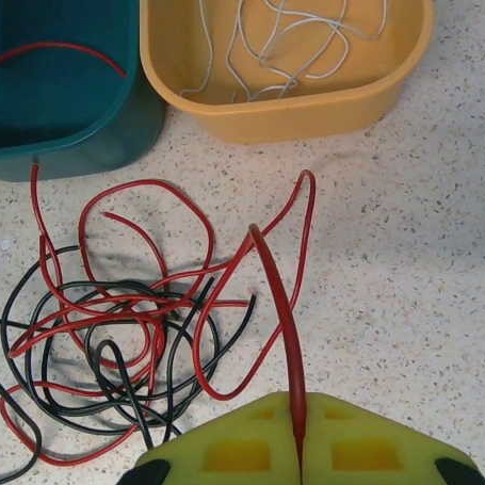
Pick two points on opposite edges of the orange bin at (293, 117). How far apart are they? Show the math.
True span ≈ 14.5 cm
Edge pixels: (144, 71), (410, 71)
Span in pixels = 410 − 144 = 266 px
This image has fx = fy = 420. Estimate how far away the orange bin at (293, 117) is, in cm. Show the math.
Depth = focal length × true span / span in pixels = 420 × 14.5 / 266 = 22.9 cm
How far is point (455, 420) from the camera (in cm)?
24.1
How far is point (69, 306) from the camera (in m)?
0.257
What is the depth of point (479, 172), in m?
0.267
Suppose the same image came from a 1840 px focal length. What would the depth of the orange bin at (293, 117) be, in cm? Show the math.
Depth = focal length × true span / span in pixels = 1840 × 14.5 / 266 = 100.3 cm
